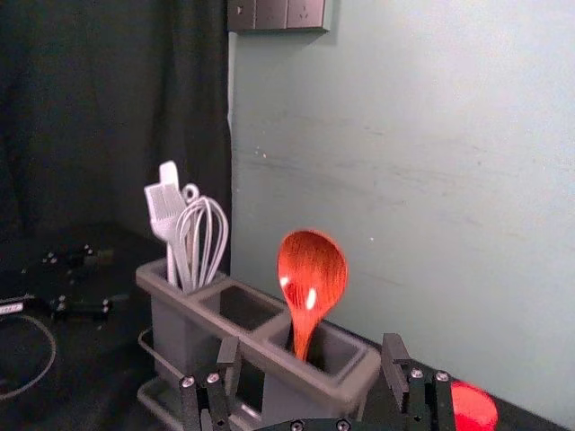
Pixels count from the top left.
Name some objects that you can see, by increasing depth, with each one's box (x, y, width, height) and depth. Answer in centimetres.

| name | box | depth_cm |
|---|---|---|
| red round object | [451, 382, 47, 49] | 20.6 |
| gray utensil holder | [137, 259, 244, 171] | 23.6 |
| red wooden spoon | [278, 230, 70, 131] | 27.9 |
| white whisk | [176, 196, 53, 98] | 32.9 |
| white spatula | [159, 161, 20, 125] | 35.1 |

